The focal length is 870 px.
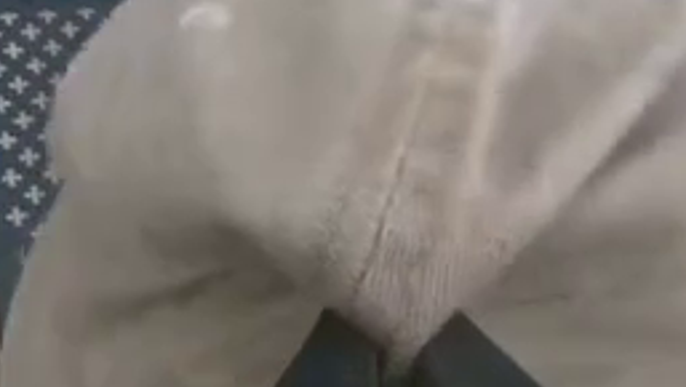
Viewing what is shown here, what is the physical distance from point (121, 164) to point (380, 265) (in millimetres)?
39

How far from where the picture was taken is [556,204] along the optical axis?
0.107 metres

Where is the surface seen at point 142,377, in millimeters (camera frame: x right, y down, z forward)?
(-29, 26, 122)

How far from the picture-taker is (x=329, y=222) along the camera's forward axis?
0.325ft

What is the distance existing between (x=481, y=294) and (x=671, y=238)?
0.096 feet

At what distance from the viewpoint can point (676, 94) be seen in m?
0.119

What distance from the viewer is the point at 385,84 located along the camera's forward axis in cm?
10.8

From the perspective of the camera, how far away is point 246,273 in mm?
111

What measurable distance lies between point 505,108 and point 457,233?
1.9 centimetres

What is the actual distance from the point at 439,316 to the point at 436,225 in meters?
0.010

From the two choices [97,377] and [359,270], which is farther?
[97,377]

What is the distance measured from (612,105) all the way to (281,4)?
45 mm

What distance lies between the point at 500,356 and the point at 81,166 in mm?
64

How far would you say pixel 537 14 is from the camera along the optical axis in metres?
0.118

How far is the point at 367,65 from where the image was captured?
0.360 feet

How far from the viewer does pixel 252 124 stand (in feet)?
0.351

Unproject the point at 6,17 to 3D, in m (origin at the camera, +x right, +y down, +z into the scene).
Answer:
(-0.142, -0.074, 0.356)

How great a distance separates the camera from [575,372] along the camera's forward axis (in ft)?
0.404

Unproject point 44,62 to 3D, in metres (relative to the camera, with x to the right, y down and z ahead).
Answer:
(-0.125, -0.054, 0.354)

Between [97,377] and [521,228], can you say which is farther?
[97,377]
